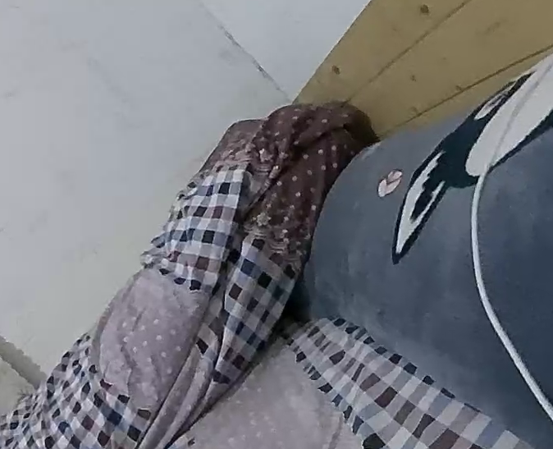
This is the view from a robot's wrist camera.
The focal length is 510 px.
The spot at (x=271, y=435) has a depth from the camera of 64.3 centimetres.
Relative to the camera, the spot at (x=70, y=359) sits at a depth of 107.8 centimetres.
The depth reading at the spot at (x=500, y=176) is 29.1 centimetres.
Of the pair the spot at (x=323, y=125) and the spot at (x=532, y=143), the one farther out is the spot at (x=323, y=125).
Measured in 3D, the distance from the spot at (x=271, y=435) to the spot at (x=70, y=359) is 64.3 centimetres.
